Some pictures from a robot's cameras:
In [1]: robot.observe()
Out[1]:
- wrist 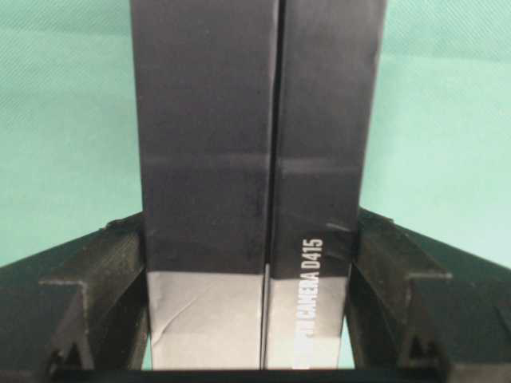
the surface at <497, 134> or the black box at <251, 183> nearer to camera black box at <251, 183>
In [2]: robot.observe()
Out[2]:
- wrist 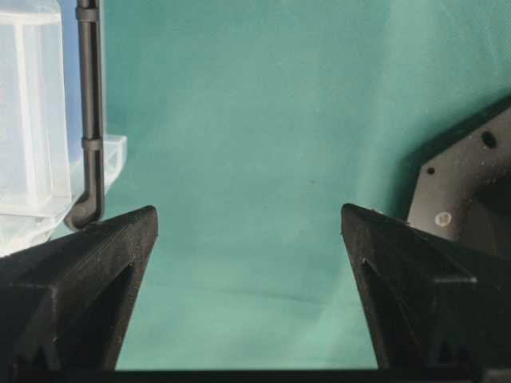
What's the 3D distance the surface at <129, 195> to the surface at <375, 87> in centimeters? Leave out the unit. 18.5
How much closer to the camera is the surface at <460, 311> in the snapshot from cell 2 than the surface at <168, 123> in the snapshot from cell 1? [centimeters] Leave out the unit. 2.6
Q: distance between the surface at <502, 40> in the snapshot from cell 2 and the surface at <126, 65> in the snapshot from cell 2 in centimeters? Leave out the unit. 23.7
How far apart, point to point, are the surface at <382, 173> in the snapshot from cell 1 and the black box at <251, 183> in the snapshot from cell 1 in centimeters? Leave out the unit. 15.9
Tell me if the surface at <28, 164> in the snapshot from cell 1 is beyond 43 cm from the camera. Nope.
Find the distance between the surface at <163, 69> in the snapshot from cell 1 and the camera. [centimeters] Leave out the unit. 10.7
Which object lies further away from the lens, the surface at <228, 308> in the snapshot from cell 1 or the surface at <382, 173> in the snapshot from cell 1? surface at <382, 173> in the snapshot from cell 1
